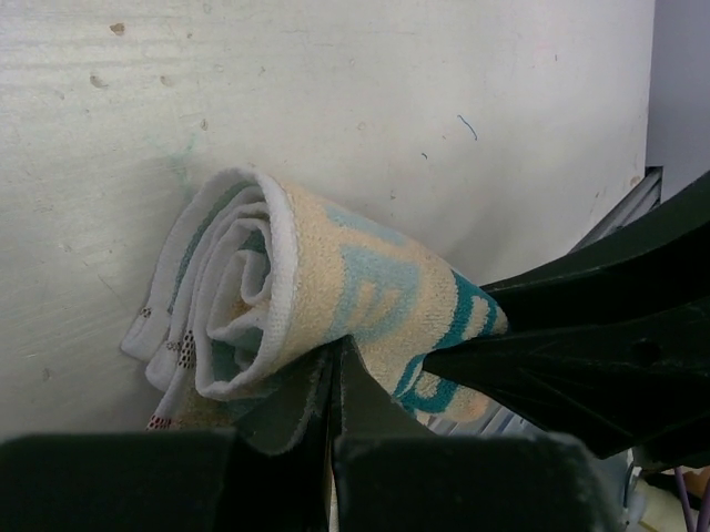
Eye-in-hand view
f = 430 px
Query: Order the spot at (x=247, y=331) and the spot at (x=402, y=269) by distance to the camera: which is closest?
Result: the spot at (x=247, y=331)
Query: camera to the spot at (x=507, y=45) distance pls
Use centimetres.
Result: about 26.3cm
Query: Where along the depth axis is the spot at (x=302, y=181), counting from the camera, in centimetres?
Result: about 16.3cm
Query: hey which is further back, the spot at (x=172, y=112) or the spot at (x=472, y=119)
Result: the spot at (x=472, y=119)
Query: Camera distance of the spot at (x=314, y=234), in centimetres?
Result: about 11.1cm
